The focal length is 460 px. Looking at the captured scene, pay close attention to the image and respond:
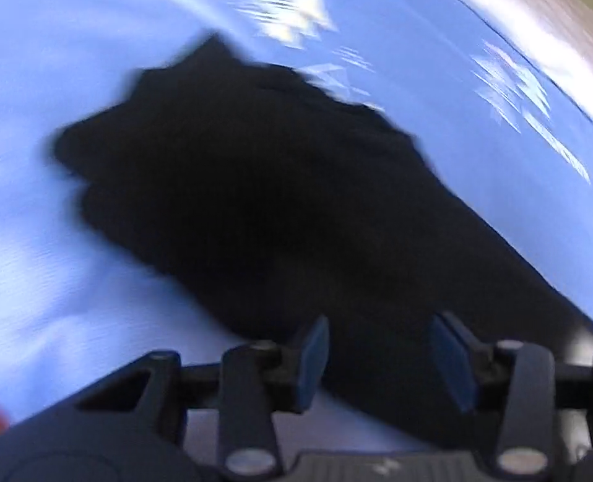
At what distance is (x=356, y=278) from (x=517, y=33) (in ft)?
2.616

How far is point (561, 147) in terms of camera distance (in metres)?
0.644

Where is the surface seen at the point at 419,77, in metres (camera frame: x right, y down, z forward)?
(0.139, -0.191, 0.499)

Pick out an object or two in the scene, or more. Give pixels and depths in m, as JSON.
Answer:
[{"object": "blue bed sheet", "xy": [4, 138], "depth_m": 0.216}]

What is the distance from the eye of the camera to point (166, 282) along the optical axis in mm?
218

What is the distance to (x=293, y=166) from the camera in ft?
0.839

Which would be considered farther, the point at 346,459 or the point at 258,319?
the point at 258,319

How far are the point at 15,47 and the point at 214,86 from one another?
0.147 metres

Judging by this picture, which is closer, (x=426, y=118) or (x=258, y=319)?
(x=258, y=319)

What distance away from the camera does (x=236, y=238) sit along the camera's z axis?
0.227 metres

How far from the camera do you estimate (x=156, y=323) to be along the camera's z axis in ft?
0.675

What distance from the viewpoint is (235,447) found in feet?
0.220

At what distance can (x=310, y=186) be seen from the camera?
0.257m

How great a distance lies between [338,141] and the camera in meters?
0.283

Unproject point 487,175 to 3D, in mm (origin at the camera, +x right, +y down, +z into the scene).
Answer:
(203, -70, 459)

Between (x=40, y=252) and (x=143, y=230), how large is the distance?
0.056 m

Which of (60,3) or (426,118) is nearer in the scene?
(60,3)

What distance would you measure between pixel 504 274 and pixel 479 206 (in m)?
0.097
